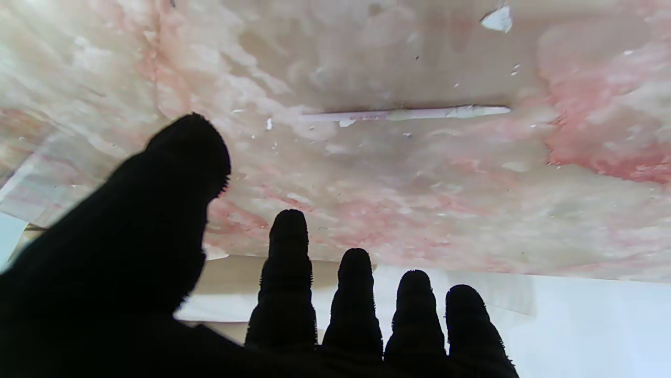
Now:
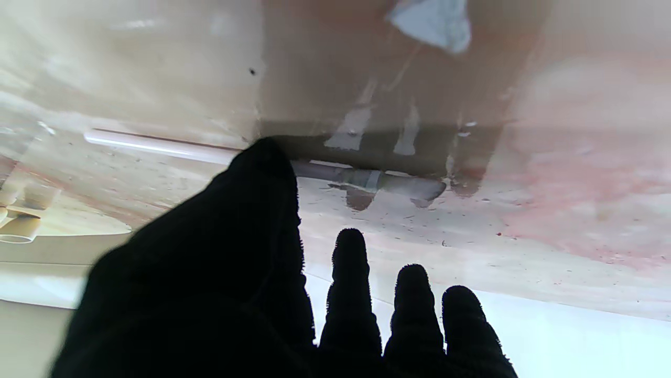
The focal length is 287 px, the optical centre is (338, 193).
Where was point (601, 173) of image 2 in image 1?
[586, 86]
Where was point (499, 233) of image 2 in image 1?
[548, 161]
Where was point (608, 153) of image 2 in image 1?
[583, 71]
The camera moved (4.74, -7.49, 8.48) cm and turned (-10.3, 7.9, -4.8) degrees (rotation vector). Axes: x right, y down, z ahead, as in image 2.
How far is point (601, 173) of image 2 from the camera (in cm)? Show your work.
Match in image 1: (586, 86)
Lens distortion: small
Corrected for the turn = (586, 86) rotated by (10.3, -7.9, 4.8) degrees = (549, 58)
Shift in y = 58 - 173 = -115 px
Pixels from centre = 58 - 193 = -135 px
Depth = (focal length × move down - pixels from centre × move ahead) / shift = (287 × (-7.49) - (-135) × 8.48) / (-115) = (-2149.63 - (-1144.8)) / (-115) = -1004.83 / (-115) = 8.7 cm
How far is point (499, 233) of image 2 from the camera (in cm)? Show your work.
Match in image 1: (548, 161)
Lens distortion: small
Corrected for the turn = (548, 161) rotated by (10.3, -7.9, 4.8) degrees = (501, 128)
Shift in y = 128 - 233 = -105 px
Pixels from centre = 128 - 193 = -65 px
Depth = (focal length × move down - pixels from centre × move ahead) / shift = (287 × (-7.49) - (-65) × 8.48) / (-105) = (-2149.63 - (-551.2)) / (-105) = -1598.43 / (-105) = 15.2 cm
